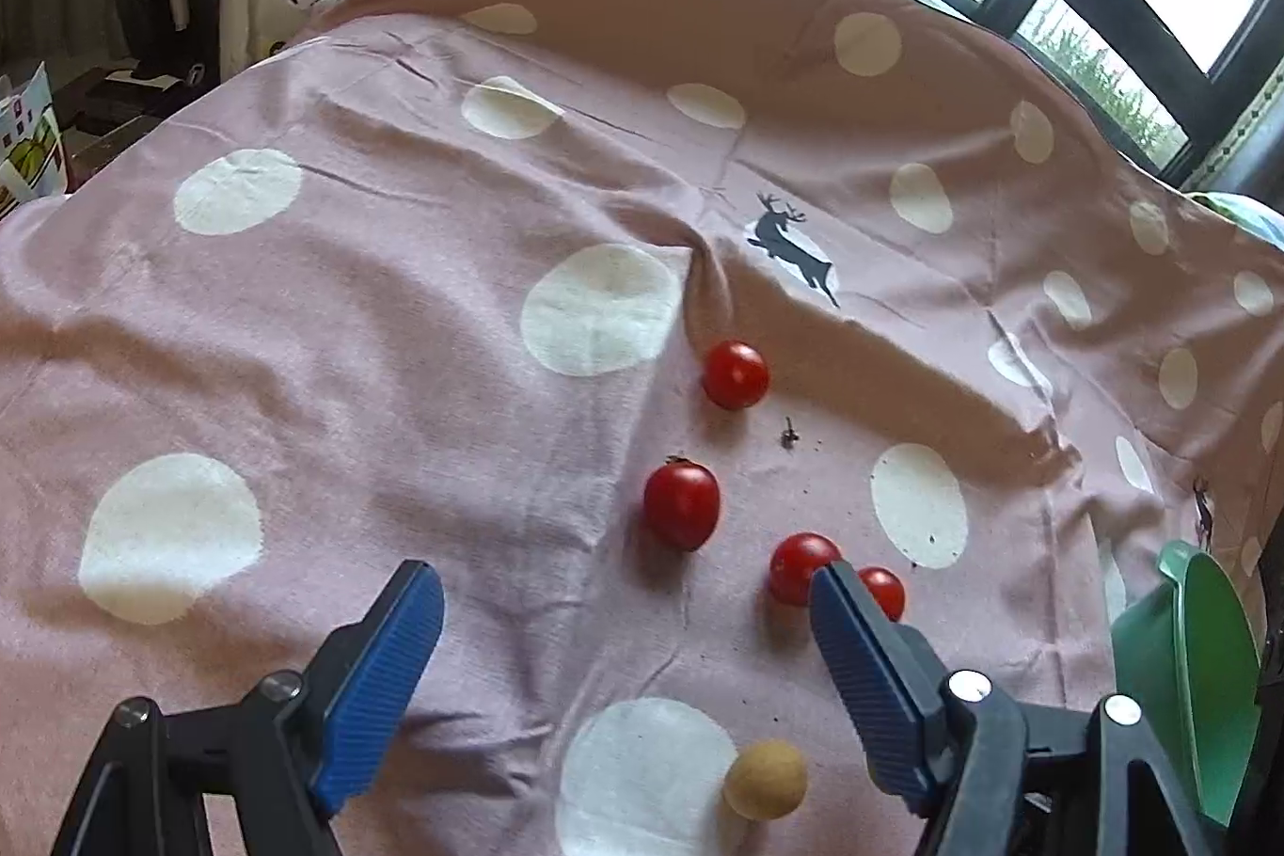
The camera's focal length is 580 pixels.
### With y measured downward from the top of the image, whose center has the higher y number, the small tan round fruit near (763, 780) or the tomatoes?
the small tan round fruit

### Should the operator aim the camera further left or right to frame the cloth near (371, 369) in the middle?
left

